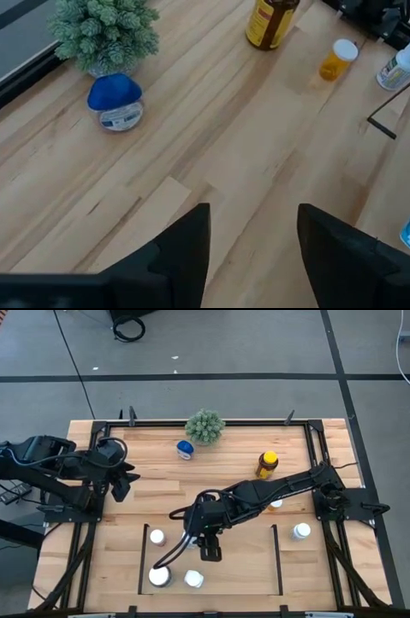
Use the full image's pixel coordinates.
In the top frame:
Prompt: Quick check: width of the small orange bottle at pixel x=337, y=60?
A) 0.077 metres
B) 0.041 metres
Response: B) 0.041 metres

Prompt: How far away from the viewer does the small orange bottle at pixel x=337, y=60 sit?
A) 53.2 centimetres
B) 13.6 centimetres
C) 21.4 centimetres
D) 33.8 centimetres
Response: A) 53.2 centimetres

